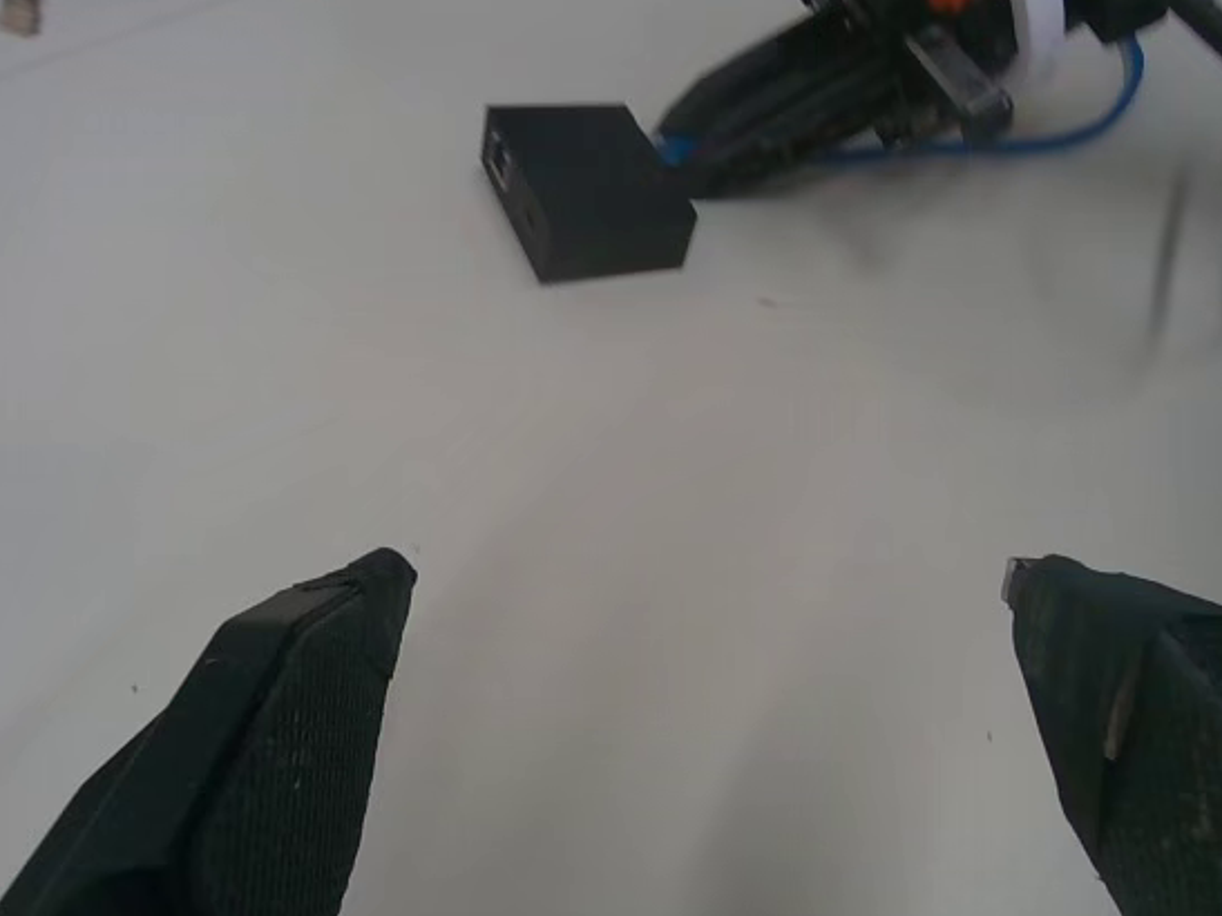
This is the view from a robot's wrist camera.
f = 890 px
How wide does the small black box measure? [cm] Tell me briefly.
4.9cm
